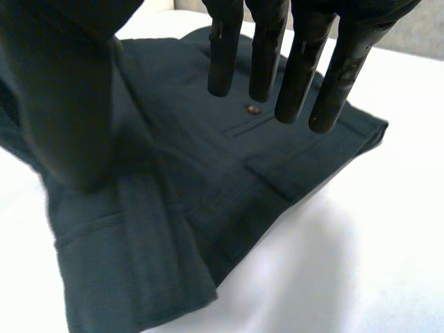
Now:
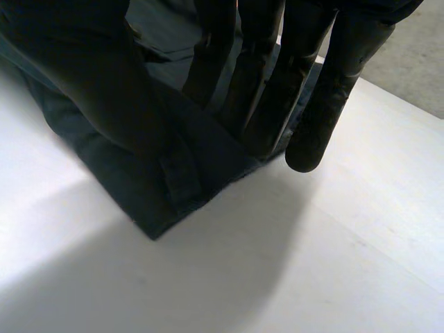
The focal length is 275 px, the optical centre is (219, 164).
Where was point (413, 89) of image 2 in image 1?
out of view
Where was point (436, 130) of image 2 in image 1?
out of view
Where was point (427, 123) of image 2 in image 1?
out of view
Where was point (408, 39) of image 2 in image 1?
out of view
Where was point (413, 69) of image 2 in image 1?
out of view
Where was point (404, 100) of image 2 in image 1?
out of view
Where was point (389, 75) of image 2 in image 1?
out of view
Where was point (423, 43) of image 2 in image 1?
out of view
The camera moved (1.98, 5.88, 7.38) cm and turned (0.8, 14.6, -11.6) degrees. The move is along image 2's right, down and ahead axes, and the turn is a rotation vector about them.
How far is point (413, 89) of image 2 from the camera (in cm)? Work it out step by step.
Same point in image 1: out of view, so can't triangulate
Estimated depth: about 55.1 cm
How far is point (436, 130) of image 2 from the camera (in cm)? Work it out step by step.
Same point in image 1: out of view, so can't triangulate
Estimated depth: about 46.2 cm
